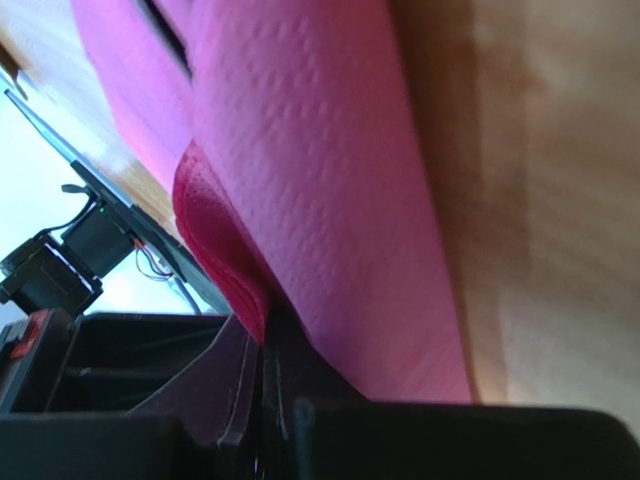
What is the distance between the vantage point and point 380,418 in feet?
0.11

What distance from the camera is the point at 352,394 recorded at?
0.08 m

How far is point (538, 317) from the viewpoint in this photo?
0.08 meters

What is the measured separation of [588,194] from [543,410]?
0.092 feet

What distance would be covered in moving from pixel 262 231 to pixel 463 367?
5.6cm

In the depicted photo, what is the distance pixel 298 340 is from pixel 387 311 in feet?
0.08

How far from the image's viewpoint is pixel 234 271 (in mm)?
107

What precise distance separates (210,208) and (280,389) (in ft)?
0.11

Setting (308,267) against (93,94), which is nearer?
(308,267)

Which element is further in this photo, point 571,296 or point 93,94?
point 93,94

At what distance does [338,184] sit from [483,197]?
18mm

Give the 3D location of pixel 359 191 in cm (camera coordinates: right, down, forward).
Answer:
(0.5, -0.6, 7.3)

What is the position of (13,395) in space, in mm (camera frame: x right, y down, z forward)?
(-86, 44, 146)

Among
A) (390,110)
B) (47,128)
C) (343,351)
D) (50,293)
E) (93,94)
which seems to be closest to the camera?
(390,110)

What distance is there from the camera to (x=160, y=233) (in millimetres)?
484

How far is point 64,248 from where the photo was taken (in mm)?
527

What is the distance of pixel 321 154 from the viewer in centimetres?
6.8

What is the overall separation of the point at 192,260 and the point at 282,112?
0.42 meters

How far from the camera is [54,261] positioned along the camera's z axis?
20.23 inches

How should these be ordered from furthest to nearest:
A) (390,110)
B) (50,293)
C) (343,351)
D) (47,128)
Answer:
1. (47,128)
2. (50,293)
3. (343,351)
4. (390,110)

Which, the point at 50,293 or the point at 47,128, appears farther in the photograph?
the point at 47,128

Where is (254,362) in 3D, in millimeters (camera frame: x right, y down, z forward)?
(-12, 22, 97)

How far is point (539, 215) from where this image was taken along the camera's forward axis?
0.212 ft
